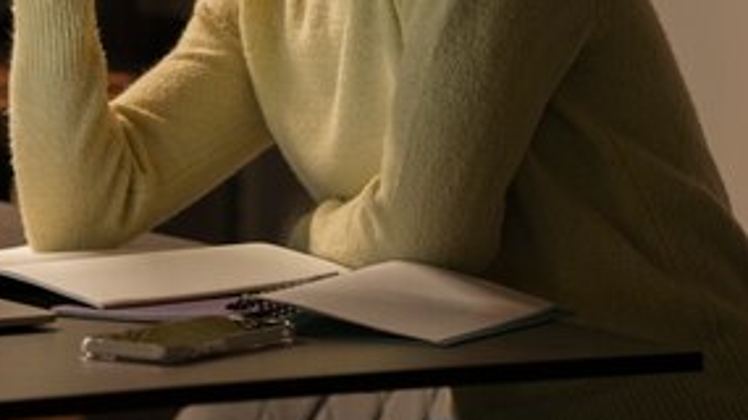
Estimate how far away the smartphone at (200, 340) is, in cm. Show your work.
Edges: (83, 354), (291, 327)
Physical size across the view ≈ 14.0 cm
Apparent size = sqrt((291 - 83)^2 + (354 - 327)^2) = 210 px
Focal length ≈ 2830 px
Distance from the camera = focal length * physical size / apparent size = 2830 * 14.0 / 210 = 188.7 cm
